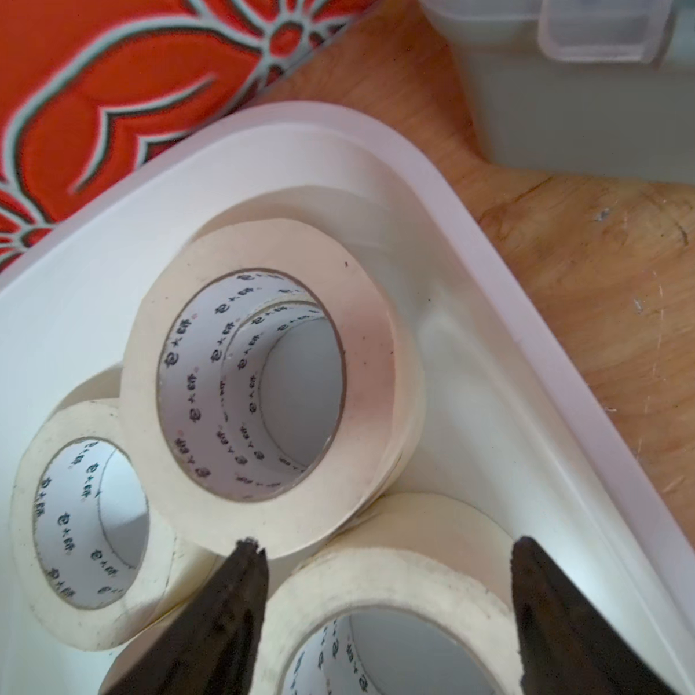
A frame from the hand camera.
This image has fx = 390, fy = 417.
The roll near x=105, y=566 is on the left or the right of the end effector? left
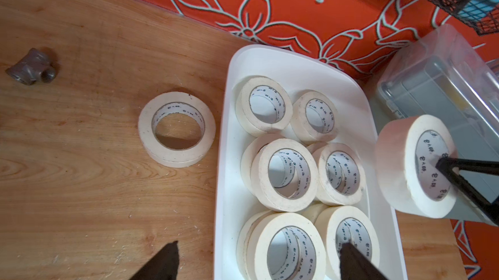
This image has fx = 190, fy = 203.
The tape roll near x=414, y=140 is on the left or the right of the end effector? right
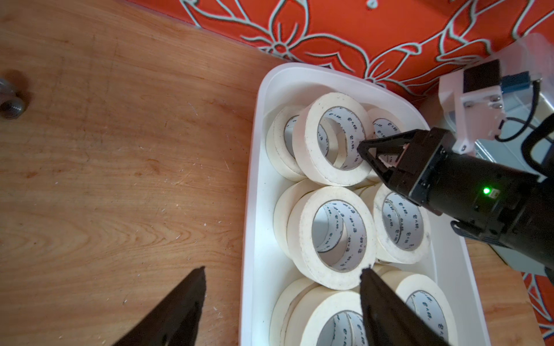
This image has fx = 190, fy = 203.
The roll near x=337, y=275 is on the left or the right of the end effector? right
